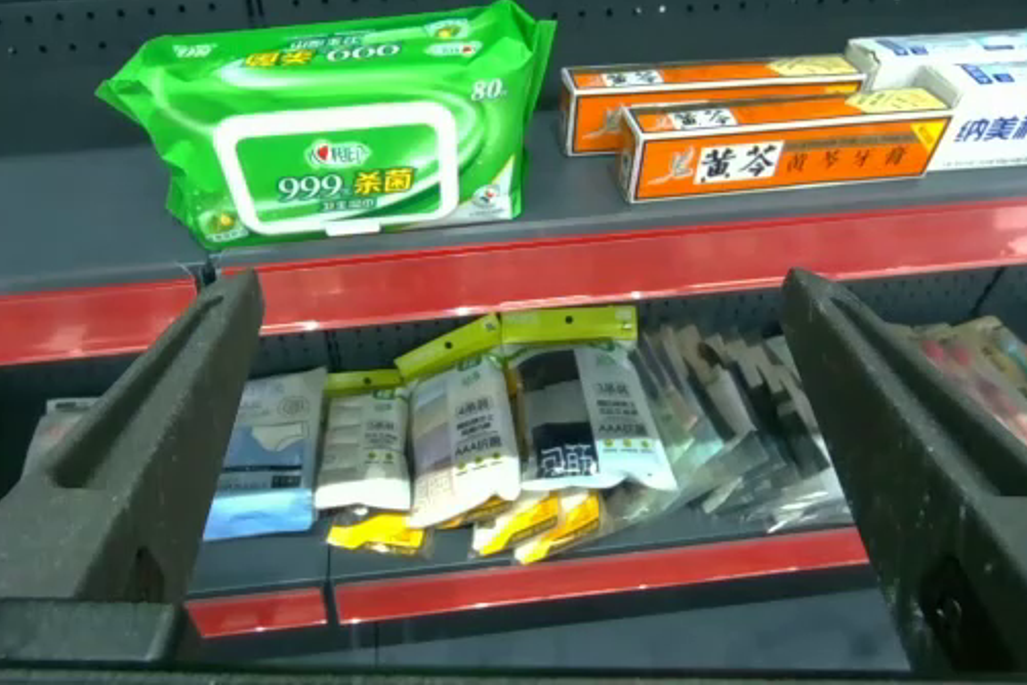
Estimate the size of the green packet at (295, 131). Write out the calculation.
Real size ≈ 18.8 cm
Edges: (156, 147), (533, 106)
Apparent size = √((533 − 156)² + (147 − 106)²) = 379 px
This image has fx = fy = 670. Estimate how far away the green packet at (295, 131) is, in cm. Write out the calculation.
Distance from the camera = focal length × real size / apparent size = 670 × 18.8 / 379 = 33.2 cm
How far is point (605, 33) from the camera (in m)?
0.590
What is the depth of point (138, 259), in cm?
37.7
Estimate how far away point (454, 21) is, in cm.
34.7
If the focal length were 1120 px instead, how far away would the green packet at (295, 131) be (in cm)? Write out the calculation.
Distance from the camera = focal length × real size / apparent size = 1120 × 18.8 / 379 = 55.6 cm
